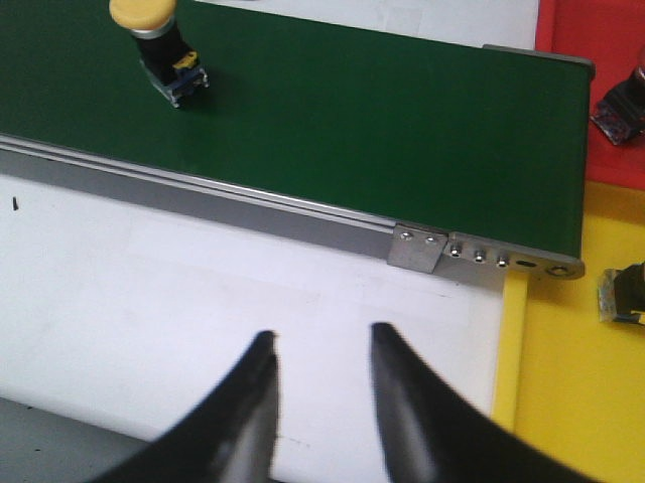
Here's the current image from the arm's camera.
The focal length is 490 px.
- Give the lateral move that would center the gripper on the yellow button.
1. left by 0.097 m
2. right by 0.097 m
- 1
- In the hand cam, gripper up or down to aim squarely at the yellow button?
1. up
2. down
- 1
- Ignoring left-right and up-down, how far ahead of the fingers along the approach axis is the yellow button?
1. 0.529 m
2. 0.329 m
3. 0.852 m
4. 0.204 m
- 4
